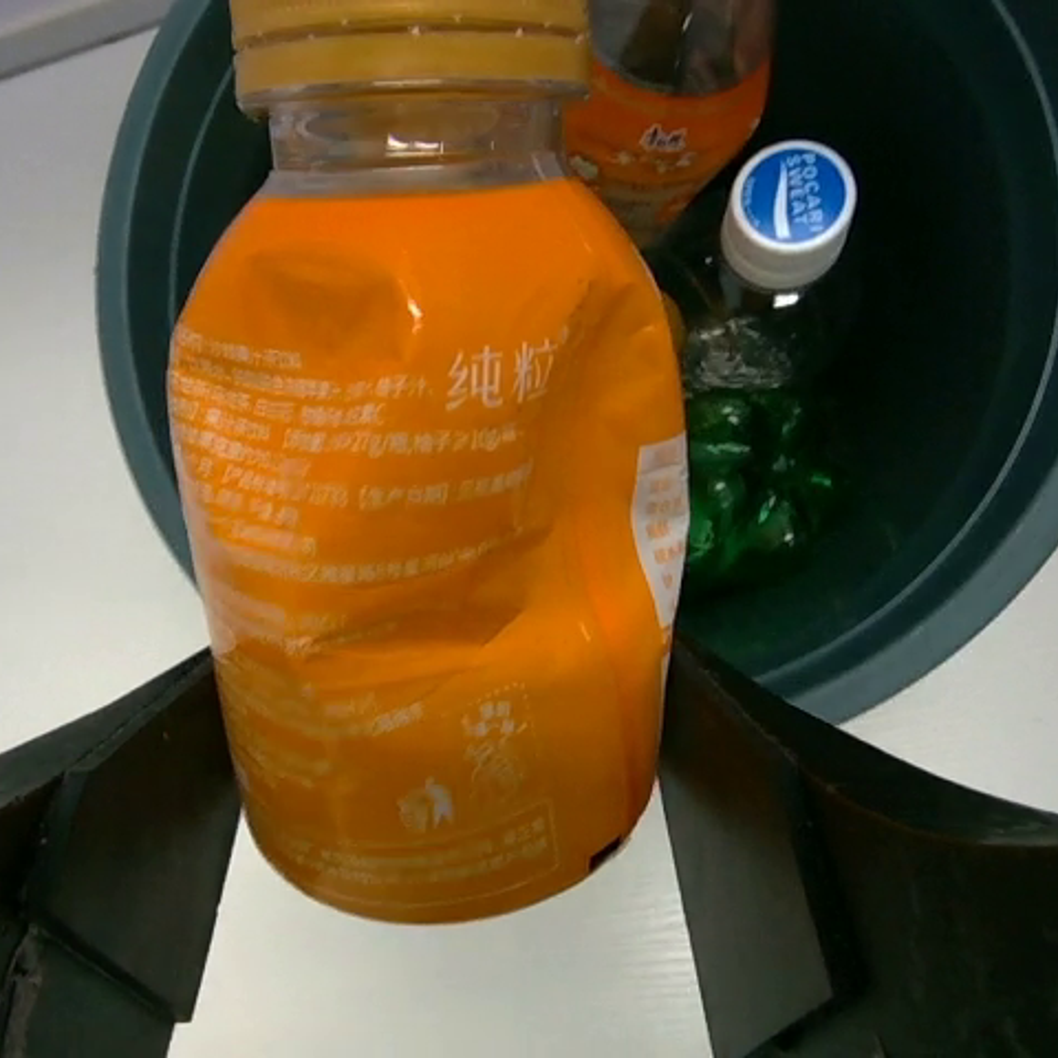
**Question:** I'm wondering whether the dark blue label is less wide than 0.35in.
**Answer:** no

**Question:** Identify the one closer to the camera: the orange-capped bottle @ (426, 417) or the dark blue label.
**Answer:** It's the orange-capped bottle.

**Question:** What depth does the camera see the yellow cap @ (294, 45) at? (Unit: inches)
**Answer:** 3.7in, roughly.

